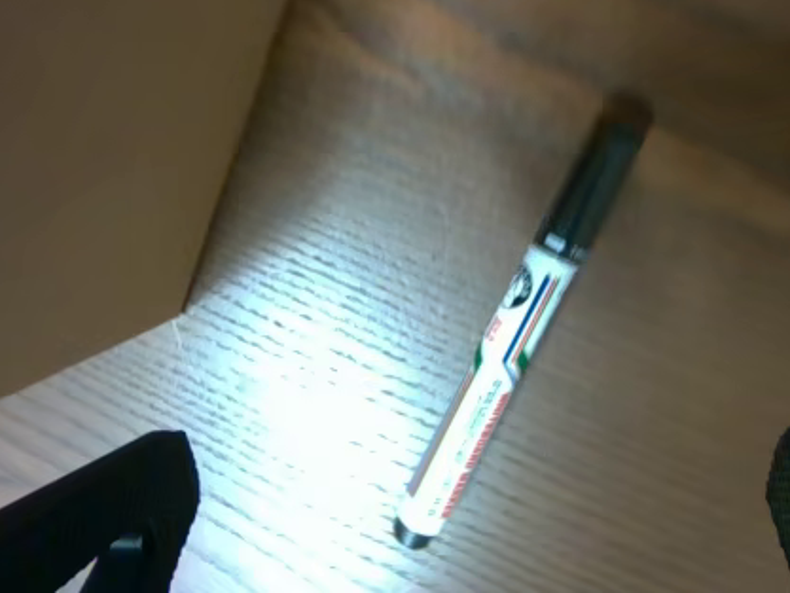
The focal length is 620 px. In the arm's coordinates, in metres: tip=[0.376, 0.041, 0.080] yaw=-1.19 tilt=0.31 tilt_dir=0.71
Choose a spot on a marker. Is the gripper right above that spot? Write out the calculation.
Marker: pixel (559, 251)
Spot straight below the gripper: (504, 338)
Gap right in the picture ≈ 0.015 m
Gap up in the picture ≈ 0.024 m
Picture right, in the arm's axes = (cos(yaw), sin(yaw)) = (cos(-1.19), sin(-1.19)) = (0.372, -0.928)
Picture up, in the arm's axes = (-sin(yaw), cos(yaw)) = (0.928, 0.372)
Move = gap right × picture right + gap up × picture up = 0.015 × (0.372, -0.928) + 0.024 × (0.928, 0.372) = (0.028, -0.005) m
Goal = tip + move = (0.376, 0.041) + (0.028, -0.005) = (0.404, 0.036) m
Distance to move = √(0.028² + (-0.005)²) = 0.028 m
Lined up (within 0.02 m)? 0.028 ≥ 0.02, so no
